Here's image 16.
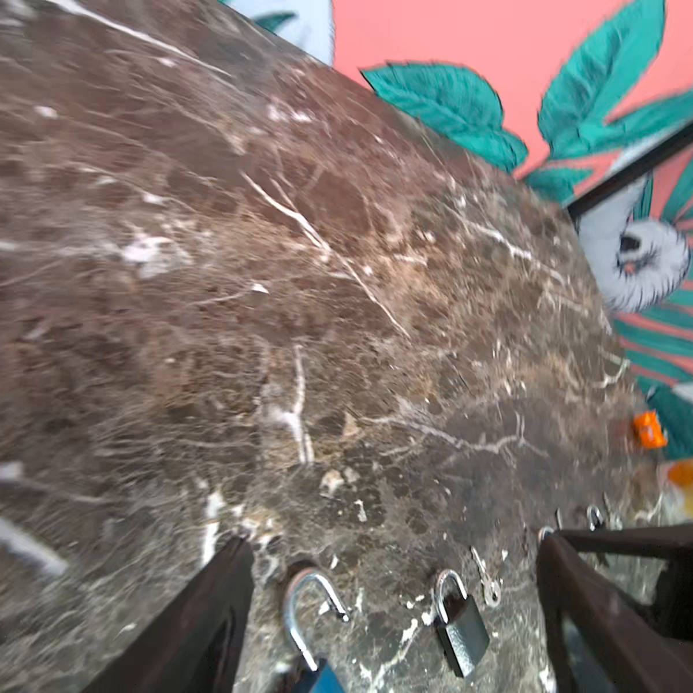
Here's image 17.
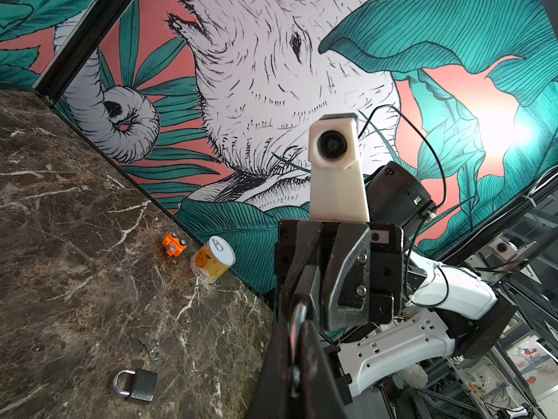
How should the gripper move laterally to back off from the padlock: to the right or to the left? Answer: right
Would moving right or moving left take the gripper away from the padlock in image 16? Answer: left
